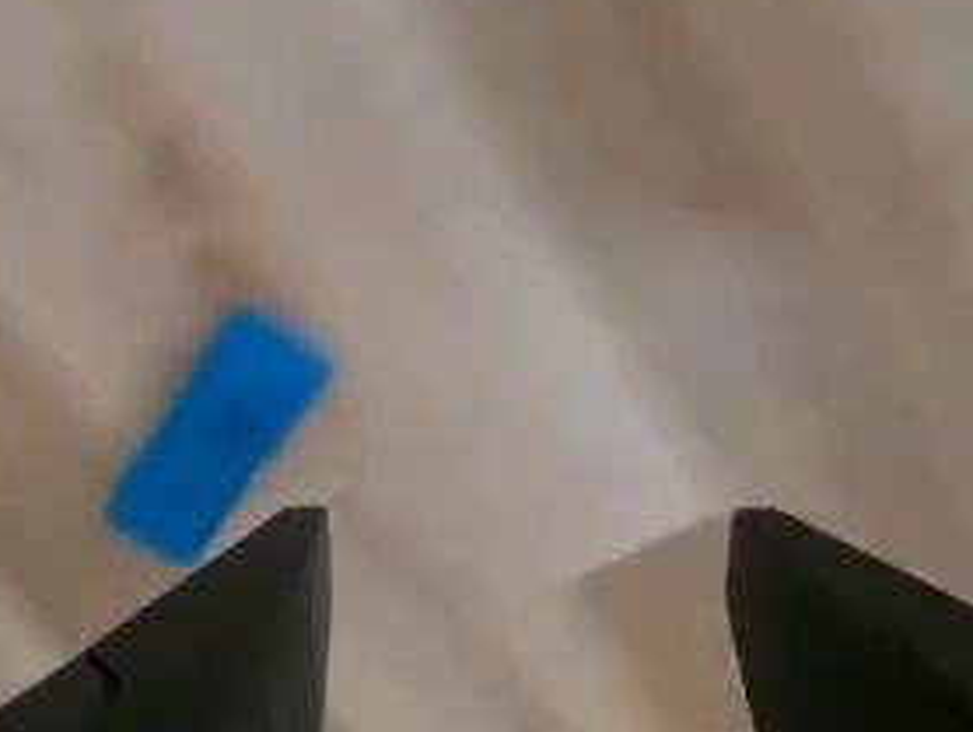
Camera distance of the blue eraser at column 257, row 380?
About 197 millimetres
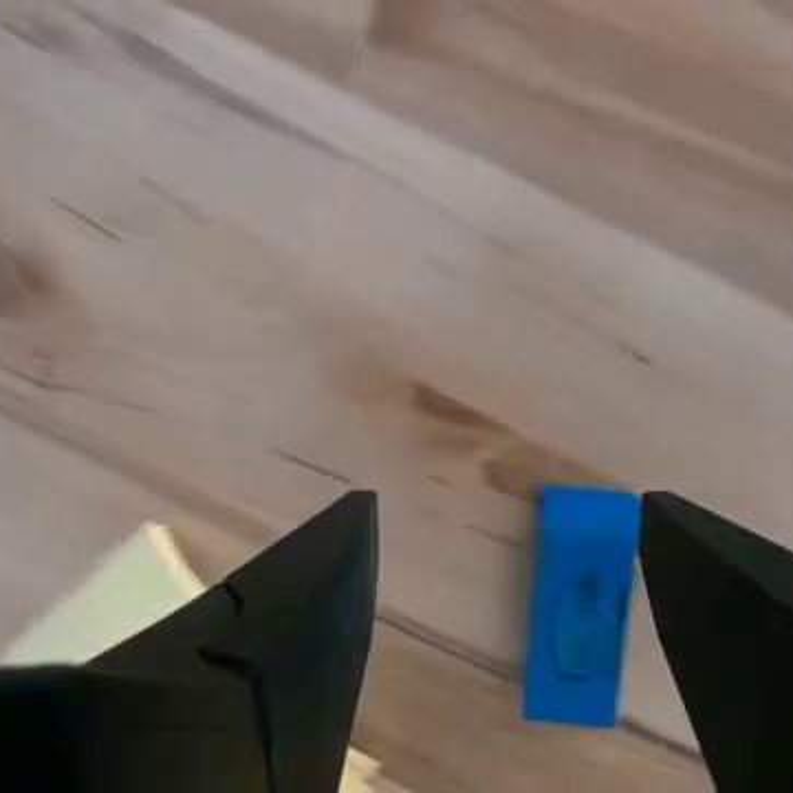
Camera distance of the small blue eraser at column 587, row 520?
About 142 millimetres
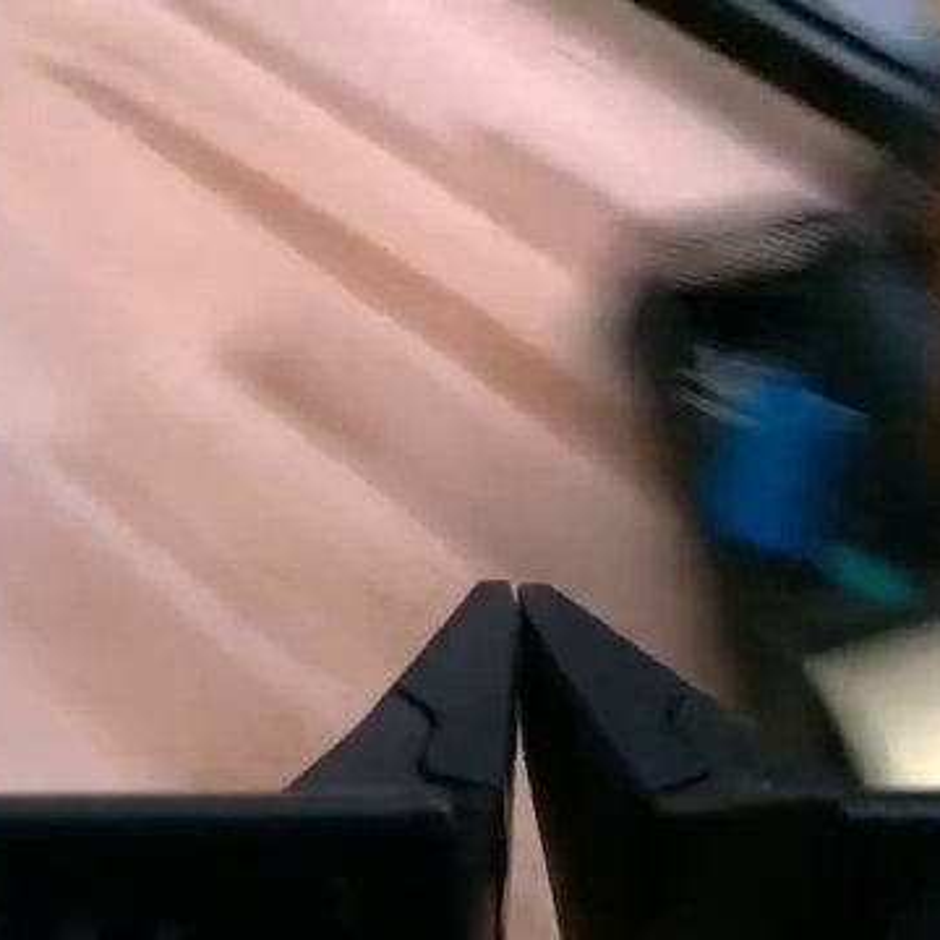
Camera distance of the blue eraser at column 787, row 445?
About 222 millimetres
